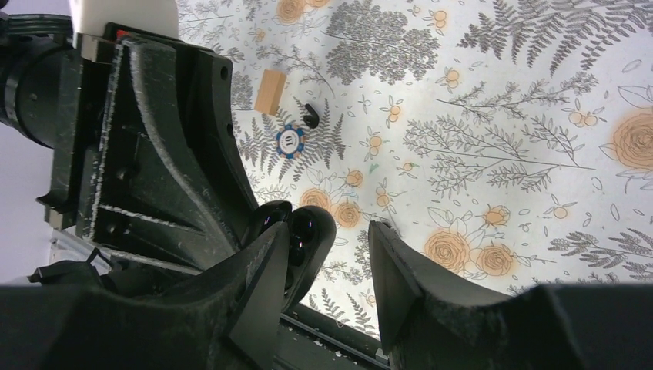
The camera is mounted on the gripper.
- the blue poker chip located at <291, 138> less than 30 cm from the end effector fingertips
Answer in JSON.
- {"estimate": true}
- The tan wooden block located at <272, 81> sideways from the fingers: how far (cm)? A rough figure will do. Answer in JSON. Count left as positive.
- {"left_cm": 7}
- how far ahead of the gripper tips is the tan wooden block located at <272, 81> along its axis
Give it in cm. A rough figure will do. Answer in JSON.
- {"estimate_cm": 26}
